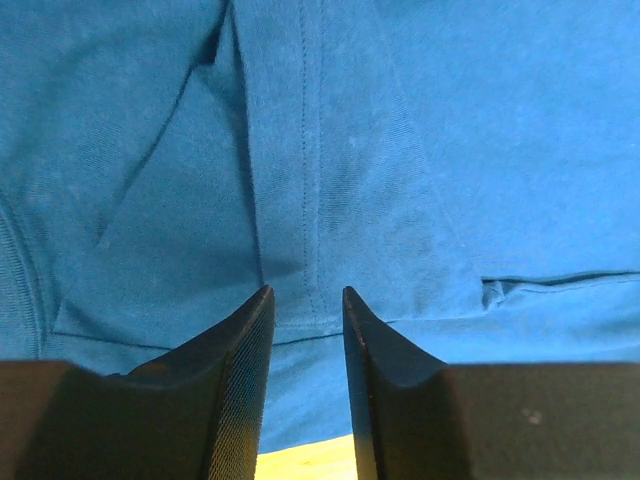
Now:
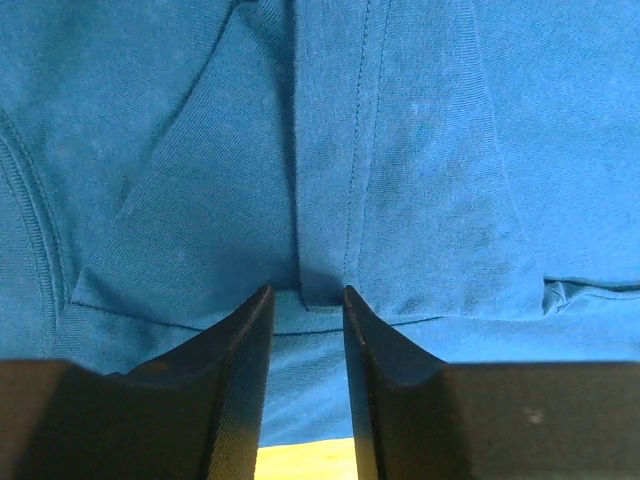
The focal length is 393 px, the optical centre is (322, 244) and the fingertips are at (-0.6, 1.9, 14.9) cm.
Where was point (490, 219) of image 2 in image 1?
[428, 231]
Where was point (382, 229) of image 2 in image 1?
[335, 246]
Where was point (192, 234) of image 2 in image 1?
[165, 262]
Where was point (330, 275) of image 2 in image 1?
[293, 291]
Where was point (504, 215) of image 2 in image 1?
[439, 226]
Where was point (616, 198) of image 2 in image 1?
[537, 205]
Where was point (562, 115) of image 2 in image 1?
[481, 139]
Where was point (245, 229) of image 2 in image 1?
[213, 254]
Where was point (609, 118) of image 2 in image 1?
[520, 139]
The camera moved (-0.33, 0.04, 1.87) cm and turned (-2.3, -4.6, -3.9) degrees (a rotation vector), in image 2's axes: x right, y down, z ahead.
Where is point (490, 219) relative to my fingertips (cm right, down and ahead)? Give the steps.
In image 1: (428, 231)
Lens distortion: small
Without the rotation = (428, 231) rotated by (2.3, 4.6, 3.9) degrees = (464, 223)
Disparity in x = 464 - 490 = -26 px
Pixels from centre = 464 - 322 = 142 px
Depth = (focal length * move right - pixels from centre * move ahead) / disparity = (393 * (-0.33) - 142 * 1.87) / (-26) = (-129.69 - 265.54) / (-26) = -395.23 / (-26) = 15.2 cm
Right of the camera = (x - centre x) * depth / focal length = (490 - 322) * 15.2 / 393 = 6.5 cm
Down from the camera = (y - centre y) * depth / focal length = (219 - 244) * 15.2 / 393 = -1.0 cm
Offset = (right, down, depth) - fingertips = (6.5, -1.0, 15.2) - (-0.6, 1.9, 14.9) = (7.1, -2.9, 0.3) cm
Between the fingers? no
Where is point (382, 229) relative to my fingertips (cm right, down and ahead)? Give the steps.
In image 1: (335, 246)
Lens distortion: small
Without the rotation = (335, 246) rotated by (2.3, 4.6, 3.9) degrees = (367, 232)
Disparity in x = 367 - 382 = -15 px
Pixels from centre = 367 - 322 = 45 px
Depth = (focal length * move right - pixels from centre * move ahead) / disparity = (393 * (-0.33) - 45 * 1.87) / (-15) = (-129.69 - 84.15) / (-15) = -213.84 / (-15) = 14.3 cm
Right of the camera = (x - centre x) * depth / focal length = (382 - 322) * 14.3 / 393 = 2.2 cm
Down from the camera = (y - centre y) * depth / focal length = (229 - 244) * 14.3 / 393 = -0.5 cm
Offset = (right, down, depth) - fingertips = (2.2, -0.5, 14.3) - (-0.6, 1.9, 14.9) = (2.8, -2.4, -0.6) cm
Between the fingers? no
